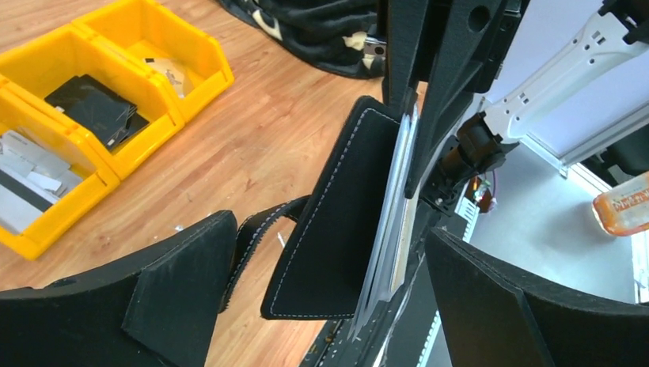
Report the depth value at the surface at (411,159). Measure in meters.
0.154 m
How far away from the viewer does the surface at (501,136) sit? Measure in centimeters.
52.5 cm
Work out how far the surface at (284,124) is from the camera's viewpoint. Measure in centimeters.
58.3 cm
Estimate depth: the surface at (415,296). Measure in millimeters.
506 mm
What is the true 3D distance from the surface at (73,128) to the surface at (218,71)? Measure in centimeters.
22.4 cm
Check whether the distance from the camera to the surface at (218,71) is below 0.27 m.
nope
